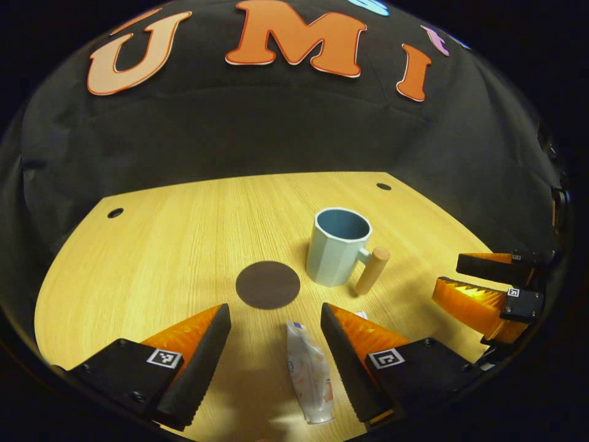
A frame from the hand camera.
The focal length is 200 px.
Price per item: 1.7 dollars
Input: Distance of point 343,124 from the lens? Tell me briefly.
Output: Close to 0.499 m.
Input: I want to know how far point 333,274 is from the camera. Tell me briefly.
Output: About 0.214 m from the camera.
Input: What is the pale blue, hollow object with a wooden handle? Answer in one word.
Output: Mug
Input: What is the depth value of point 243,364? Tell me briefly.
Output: Looks like 0.133 m.
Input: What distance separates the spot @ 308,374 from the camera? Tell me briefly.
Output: Around 0.126 m.
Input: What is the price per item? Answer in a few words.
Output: 1.7 dollars
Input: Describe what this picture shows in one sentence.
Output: A gripper reaches over a light wooden table holding a pale blue mug, a dark round disc and a clear plastic-looking packet, with colourful letters on a black cloth behind.
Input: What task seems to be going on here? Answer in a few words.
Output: Probably placing a mug on a coaster
